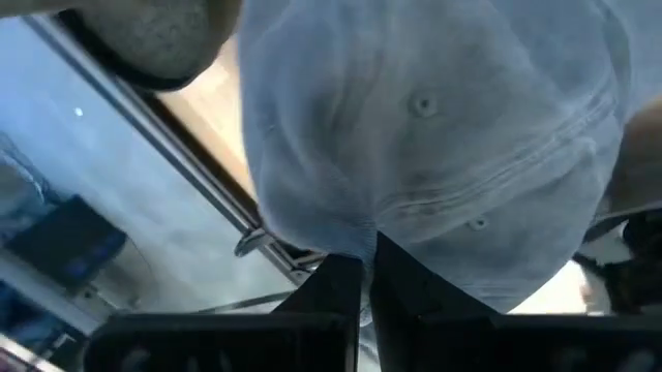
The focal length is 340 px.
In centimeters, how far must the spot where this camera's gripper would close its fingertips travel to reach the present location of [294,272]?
36.3

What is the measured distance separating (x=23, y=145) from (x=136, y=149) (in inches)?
37.04

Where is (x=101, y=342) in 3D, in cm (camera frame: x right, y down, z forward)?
(-2.4, 1.6, 3.5)

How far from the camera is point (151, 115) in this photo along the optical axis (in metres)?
0.373

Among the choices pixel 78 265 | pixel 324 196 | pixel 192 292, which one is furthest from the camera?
pixel 192 292

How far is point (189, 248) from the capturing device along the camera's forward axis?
2.245m

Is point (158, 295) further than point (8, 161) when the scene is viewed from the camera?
Yes

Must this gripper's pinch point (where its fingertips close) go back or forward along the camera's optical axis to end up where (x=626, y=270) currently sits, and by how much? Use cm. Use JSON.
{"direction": "forward", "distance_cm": 7.6}

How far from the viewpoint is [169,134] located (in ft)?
1.254

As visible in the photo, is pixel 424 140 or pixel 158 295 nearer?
pixel 424 140

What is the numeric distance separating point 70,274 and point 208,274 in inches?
33.26

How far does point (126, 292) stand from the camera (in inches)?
118.24

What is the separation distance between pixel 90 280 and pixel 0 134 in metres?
1.078

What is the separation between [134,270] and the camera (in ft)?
8.795

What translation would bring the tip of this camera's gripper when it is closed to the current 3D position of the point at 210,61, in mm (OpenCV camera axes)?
(-90, -101, 105)

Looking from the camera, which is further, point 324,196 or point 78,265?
point 78,265

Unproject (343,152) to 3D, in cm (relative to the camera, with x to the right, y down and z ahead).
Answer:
(0.3, -1.1, 9.9)

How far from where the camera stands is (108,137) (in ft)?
5.925

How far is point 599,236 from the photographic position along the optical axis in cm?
24.2

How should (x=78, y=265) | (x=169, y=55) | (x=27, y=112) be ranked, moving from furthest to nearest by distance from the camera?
1. (x=78, y=265)
2. (x=27, y=112)
3. (x=169, y=55)

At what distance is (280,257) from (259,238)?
0.045 meters

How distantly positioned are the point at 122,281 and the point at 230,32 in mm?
3340

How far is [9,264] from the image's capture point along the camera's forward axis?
197.2 cm

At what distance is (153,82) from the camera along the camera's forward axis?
0.791 feet

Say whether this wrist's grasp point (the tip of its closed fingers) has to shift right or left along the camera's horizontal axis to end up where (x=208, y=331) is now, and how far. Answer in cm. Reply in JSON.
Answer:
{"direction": "left", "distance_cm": 2.3}

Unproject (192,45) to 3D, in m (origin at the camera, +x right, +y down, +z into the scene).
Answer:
(-0.093, -0.094, 0.218)

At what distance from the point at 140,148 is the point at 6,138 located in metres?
1.095
